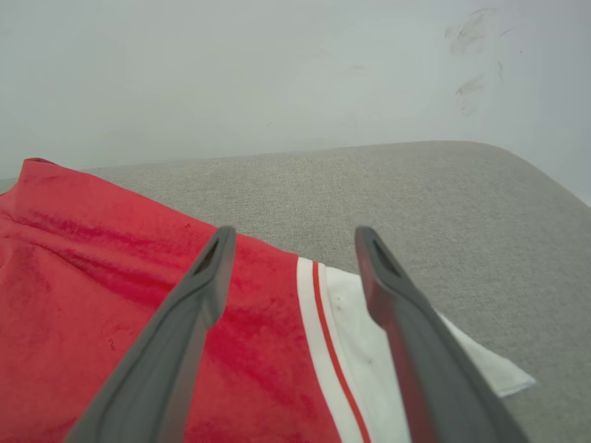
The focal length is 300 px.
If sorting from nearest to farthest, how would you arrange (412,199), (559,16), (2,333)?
(2,333), (412,199), (559,16)

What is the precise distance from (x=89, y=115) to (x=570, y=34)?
0.86m

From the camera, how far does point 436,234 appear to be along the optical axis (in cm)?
25.6

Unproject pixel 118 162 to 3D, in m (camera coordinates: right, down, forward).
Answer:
(-0.356, -0.119, 0.592)

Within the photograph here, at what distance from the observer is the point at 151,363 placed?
61mm

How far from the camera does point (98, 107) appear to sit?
52.7cm

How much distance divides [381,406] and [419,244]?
135mm

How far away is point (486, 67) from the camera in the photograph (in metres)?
0.52

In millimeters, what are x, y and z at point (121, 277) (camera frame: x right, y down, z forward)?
(-130, 42, 220)

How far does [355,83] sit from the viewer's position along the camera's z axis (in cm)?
52.4

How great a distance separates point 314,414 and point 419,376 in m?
0.11

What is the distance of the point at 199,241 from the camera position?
224mm

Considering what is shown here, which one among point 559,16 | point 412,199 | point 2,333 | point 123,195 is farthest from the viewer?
point 559,16

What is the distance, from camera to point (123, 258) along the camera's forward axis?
22.7 centimetres

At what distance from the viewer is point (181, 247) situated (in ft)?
0.74

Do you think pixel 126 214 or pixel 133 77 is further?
pixel 133 77

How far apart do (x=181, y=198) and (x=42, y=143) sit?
464mm

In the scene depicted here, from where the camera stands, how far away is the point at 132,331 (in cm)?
19.4

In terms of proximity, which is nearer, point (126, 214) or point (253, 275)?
point (253, 275)

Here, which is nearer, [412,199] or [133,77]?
[412,199]

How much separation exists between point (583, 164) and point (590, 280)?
625 millimetres

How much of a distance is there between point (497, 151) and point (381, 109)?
22.3cm

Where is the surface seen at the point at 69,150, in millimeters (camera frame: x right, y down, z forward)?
(-446, -141, 573)
